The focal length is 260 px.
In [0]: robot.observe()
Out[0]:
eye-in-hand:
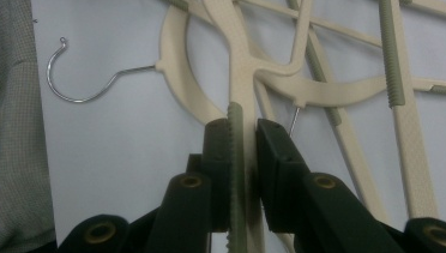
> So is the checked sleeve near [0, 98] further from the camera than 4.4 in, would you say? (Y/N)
Y.
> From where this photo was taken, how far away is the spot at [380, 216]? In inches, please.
Roughly 7.4 in.
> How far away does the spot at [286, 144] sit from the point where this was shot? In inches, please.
Roughly 3.3 in.
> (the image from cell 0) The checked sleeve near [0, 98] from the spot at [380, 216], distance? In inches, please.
Roughly 13.4 in.
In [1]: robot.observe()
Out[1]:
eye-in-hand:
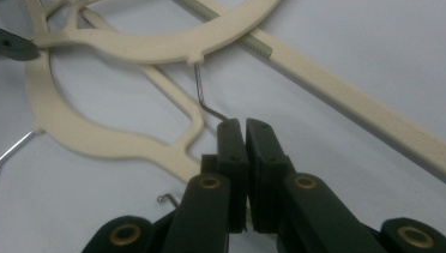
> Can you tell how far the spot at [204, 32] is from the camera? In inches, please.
Roughly 5.7 in.
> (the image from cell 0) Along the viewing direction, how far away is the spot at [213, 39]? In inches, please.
Roughly 8.0 in.
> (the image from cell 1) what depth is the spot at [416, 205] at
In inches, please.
Roughly 4.3 in.
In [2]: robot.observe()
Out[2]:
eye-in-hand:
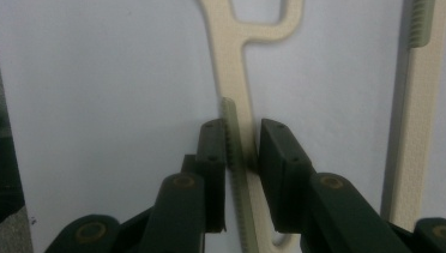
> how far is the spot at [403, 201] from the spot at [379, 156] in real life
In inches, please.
Roughly 0.7 in.
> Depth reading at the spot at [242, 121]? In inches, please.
Roughly 3.5 in.
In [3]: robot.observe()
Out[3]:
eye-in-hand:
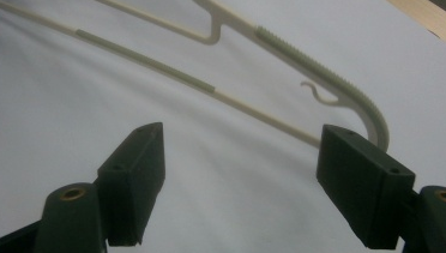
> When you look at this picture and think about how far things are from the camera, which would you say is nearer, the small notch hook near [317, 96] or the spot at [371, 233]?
The spot at [371, 233].
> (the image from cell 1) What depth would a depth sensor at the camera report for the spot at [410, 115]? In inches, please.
Roughly 4.8 in.
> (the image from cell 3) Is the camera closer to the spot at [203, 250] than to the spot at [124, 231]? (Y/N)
N.
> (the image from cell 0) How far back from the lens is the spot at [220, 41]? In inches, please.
Roughly 8.0 in.
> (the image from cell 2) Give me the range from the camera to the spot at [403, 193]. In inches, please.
Roughly 3.7 in.
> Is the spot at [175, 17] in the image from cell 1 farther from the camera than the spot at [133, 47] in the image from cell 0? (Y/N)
N.
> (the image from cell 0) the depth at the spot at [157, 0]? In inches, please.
Roughly 8.0 in.
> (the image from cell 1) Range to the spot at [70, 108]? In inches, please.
Roughly 5.9 in.
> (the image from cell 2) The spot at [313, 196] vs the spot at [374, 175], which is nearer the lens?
The spot at [313, 196].
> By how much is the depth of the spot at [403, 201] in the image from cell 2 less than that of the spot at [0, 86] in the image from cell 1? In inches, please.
2.9 in.
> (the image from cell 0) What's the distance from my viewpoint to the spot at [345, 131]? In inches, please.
Roughly 7.8 in.
